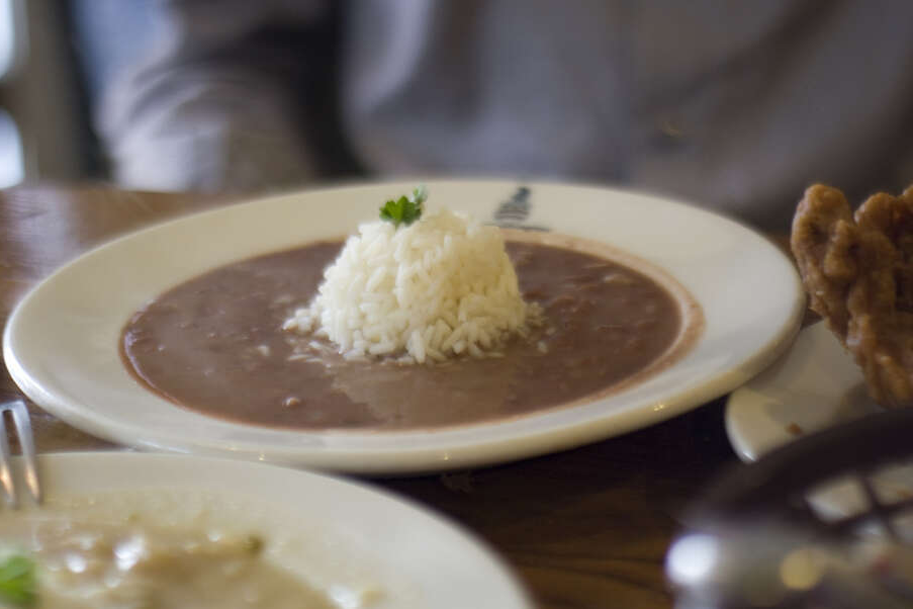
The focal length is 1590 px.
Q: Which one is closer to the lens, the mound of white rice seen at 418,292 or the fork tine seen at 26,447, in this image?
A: The fork tine
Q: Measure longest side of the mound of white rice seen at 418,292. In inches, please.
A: 3 inches
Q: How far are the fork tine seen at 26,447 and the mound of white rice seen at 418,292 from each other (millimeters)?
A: 182 millimeters
